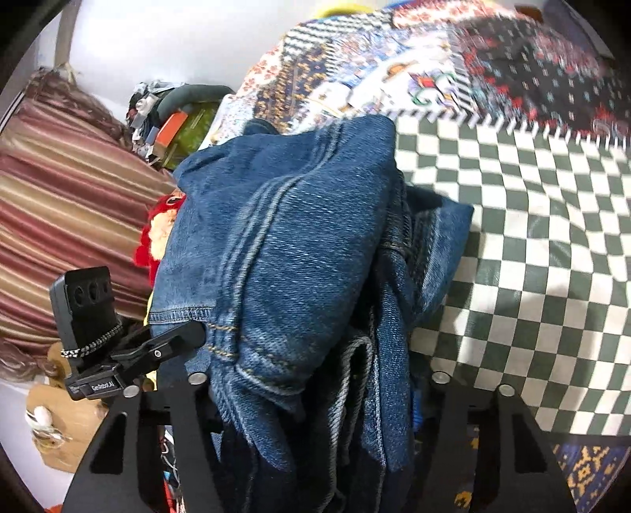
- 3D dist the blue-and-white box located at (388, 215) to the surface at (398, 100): not in frame
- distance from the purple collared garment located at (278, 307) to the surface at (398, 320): no purple collared garment visible
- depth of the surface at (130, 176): 50.9 inches
